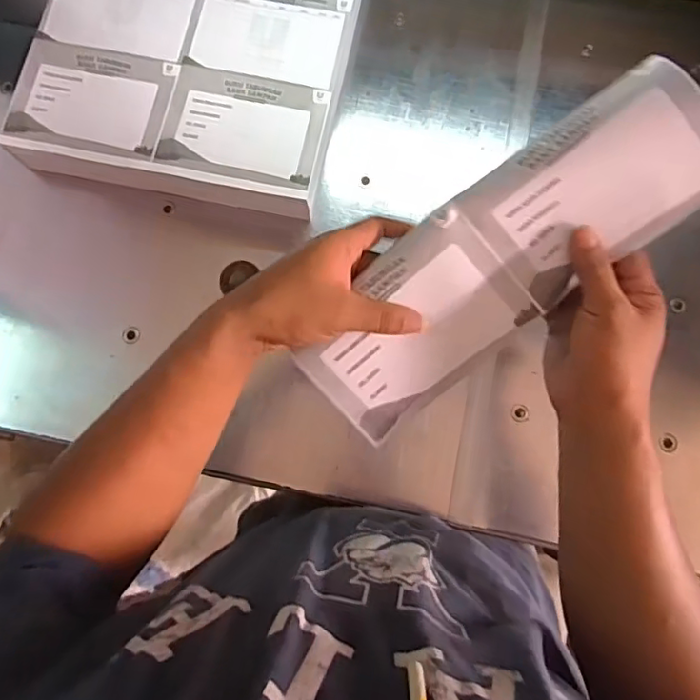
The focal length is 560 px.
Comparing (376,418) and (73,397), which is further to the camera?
(73,397)

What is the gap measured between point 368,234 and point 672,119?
0.662 feet

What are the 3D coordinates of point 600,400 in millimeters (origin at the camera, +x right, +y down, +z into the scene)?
(160, 30, 356)

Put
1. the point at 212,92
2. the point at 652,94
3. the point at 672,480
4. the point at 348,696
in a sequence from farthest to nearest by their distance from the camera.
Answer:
the point at 672,480 → the point at 212,92 → the point at 652,94 → the point at 348,696

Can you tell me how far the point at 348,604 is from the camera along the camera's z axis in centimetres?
32.7

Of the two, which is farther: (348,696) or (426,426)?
(426,426)

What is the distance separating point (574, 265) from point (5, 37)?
0.603 metres

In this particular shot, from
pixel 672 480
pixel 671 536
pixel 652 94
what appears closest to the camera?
pixel 652 94

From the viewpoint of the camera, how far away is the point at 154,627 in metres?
0.293

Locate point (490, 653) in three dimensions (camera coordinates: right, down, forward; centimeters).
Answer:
(7.4, 15.7, 30.5)

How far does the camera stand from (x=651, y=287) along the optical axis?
1.158 ft

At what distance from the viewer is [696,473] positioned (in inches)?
22.43

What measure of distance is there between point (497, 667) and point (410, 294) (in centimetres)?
21.9

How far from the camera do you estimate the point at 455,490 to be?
52.4cm

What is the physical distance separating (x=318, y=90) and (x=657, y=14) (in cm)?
37.4

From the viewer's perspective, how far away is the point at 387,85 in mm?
575

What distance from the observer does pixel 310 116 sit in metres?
0.521

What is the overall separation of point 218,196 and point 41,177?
0.608 ft

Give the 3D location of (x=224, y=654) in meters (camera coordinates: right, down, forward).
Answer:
(-0.057, 0.136, 0.265)

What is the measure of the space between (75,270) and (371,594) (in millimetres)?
438

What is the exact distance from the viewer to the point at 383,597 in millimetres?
338

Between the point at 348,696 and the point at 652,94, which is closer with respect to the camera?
the point at 348,696

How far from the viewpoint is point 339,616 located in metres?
0.313
